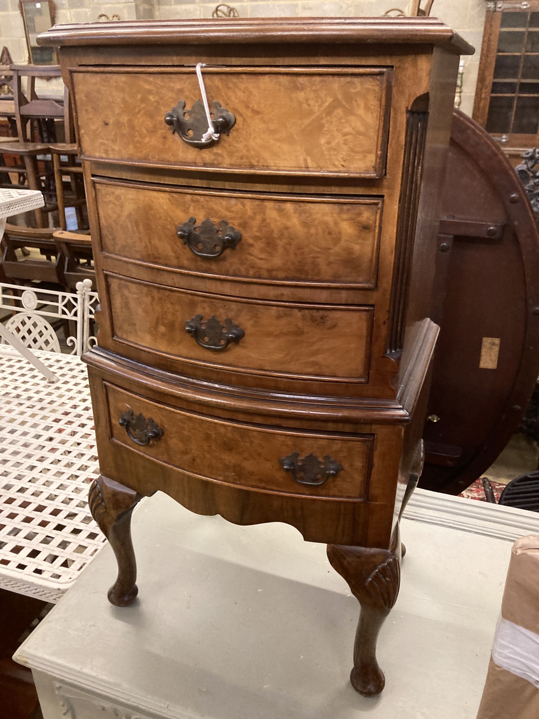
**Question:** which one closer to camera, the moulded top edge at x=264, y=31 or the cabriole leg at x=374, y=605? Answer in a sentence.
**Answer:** The moulded top edge is nearer the lens.

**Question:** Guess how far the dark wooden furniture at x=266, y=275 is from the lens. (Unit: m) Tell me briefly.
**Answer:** Approximately 1.042 meters.

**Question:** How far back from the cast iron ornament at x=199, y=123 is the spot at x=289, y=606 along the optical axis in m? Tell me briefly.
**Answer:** Looks like 0.426 meters.

